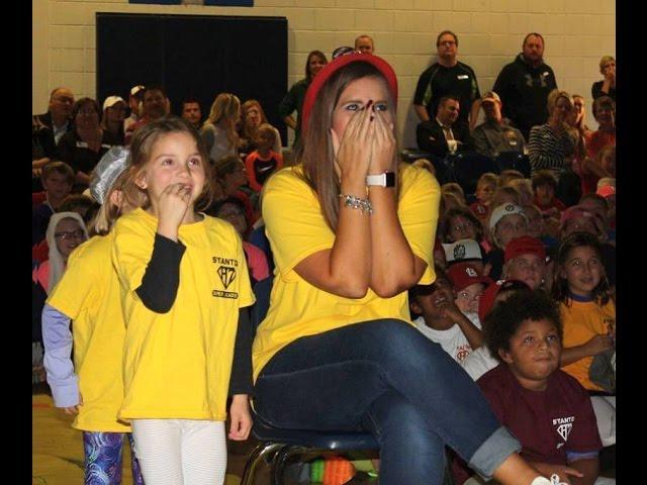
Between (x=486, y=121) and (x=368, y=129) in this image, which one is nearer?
(x=368, y=129)

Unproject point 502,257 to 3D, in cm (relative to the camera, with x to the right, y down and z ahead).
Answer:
(97, 8, 693)

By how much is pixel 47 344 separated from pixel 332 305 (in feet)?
2.53

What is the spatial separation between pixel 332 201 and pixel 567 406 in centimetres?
148

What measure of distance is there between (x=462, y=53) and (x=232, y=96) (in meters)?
3.34

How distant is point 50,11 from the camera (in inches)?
491

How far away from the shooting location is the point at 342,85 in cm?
321

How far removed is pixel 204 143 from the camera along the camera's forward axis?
3219 mm

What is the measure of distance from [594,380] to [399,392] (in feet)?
8.39

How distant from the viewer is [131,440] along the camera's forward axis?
3.24m

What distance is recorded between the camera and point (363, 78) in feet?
10.5

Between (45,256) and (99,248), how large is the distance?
3.96 metres

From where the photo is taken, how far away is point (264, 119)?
11.5 metres

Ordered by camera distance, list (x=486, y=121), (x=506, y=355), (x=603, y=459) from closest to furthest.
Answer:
(x=506, y=355) < (x=603, y=459) < (x=486, y=121)

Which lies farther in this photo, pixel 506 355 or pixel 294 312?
pixel 506 355

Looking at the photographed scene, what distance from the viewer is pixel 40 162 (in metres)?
10.1

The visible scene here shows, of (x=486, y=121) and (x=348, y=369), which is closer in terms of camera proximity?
(x=348, y=369)

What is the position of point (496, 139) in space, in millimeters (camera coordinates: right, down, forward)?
(1544, -914, 11453)

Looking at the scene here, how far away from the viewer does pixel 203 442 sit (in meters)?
3.02

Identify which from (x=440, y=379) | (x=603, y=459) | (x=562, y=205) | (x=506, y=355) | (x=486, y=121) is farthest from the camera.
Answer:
(x=486, y=121)

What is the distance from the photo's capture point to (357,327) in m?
2.91

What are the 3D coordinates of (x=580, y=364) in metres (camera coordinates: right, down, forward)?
(1.04, 0.49, 5.20)

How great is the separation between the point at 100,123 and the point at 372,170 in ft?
26.7
